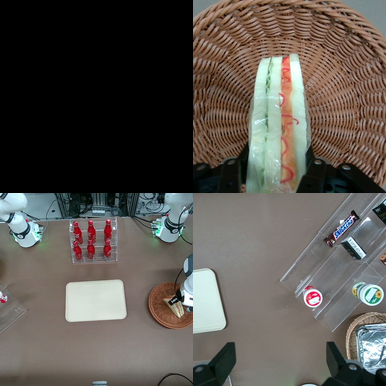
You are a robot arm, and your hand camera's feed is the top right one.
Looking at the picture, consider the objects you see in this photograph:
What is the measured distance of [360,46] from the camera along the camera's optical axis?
17.2 centimetres

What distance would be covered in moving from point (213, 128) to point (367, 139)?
8.53 inches

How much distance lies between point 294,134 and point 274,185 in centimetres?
4.2

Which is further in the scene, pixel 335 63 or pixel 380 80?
pixel 335 63

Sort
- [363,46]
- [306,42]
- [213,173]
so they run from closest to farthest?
[213,173] < [363,46] < [306,42]

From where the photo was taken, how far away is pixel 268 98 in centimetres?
14.8

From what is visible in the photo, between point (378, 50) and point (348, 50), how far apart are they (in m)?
0.036

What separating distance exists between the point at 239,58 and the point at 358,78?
0.160 meters

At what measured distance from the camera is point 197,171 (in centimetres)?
10.3

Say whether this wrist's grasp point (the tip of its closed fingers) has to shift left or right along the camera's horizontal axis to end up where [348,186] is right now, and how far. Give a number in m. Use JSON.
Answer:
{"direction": "right", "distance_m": 0.047}

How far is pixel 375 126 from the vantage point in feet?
0.650

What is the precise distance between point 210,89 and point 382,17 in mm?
256

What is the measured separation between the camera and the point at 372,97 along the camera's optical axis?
196 millimetres

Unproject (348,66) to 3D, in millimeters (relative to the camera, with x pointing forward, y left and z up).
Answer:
(205, -77, 40)

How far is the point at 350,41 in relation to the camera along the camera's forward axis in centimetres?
17.6

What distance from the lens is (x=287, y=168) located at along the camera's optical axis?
0.408ft

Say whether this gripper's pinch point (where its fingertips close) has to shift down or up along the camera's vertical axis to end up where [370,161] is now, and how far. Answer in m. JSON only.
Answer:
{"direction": "down", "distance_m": 0.030}

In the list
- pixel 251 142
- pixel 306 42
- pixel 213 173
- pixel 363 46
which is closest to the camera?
pixel 213 173

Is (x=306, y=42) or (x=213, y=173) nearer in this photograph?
(x=213, y=173)

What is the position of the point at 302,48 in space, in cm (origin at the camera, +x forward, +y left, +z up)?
(20.7, -1.7, 6.3)

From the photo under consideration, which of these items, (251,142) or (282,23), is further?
(282,23)

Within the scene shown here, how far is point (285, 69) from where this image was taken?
16.5cm

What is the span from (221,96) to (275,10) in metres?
0.131

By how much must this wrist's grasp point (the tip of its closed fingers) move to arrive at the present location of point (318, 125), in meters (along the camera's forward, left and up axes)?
(0.058, -0.051, 0.013)

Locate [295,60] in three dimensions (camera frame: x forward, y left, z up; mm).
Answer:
(172, -7, 40)

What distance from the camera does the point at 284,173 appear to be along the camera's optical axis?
12.3cm

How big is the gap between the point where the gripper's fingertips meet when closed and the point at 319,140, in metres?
0.082
